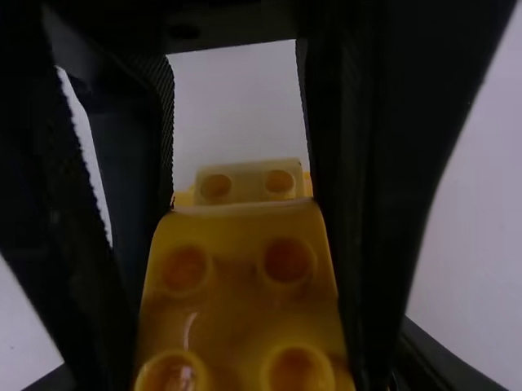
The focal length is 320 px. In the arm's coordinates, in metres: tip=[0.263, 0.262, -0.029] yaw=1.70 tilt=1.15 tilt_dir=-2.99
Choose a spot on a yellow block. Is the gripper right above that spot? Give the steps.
Yellow block: pixel (236, 317)
Where the gripper would land: (264, 316)
Offset right in the picture ≈ -0.002 m
Offset up in the picture ≈ -0.014 m
Picture right, in the arm's axes = (cos(yaw), sin(yaw)) = (cos(1.70), sin(1.70)) = (-0.129, 0.992)
Picture up, in the arm's axes = (-sin(yaw), cos(yaw)) = (-0.992, -0.129)
Move = offset right * picture right + offset up * picture up = -0.002 * (-0.129, 0.992) + (-0.014) * (-0.992, -0.129) = (0.014, 0.000) m
Goal = tip + move = (0.263, 0.262) + (0.014, 0.000) = (0.277, 0.262) m
Distance to move = sqrt(0.014^2 + 0.000^2) = 0.014 m
Lined up (within 0.02 m)? 0.014 < 0.02, so yes
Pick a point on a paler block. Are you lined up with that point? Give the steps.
Paler block: pixel (247, 181)
Where the gripper would land: (264, 316)
Offset right in the picture ≈ -0.002 m
Offset up in the picture ≈ 0.024 m
Picture right, in the arm's axes = (cos(yaw), sin(yaw)) = (cos(1.70), sin(1.70)) = (-0.129, 0.992)
Picture up, in the arm's axes = (-sin(yaw), cos(yaw)) = (-0.992, -0.129)
Move = offset right * picture right + offset up * picture up = -0.002 * (-0.129, 0.992) + 0.024 * (-0.992, -0.129) = (-0.024, -0.005) m
Goal = tip + move = (0.263, 0.262) + (-0.024, -0.005) = (0.239, 0.257) m
Distance to move = sqrt((-0.024)^2 + (-0.005)^2) = 0.025 m
Lined up (within 0.02 m)? 0.025 >= 0.02, so no
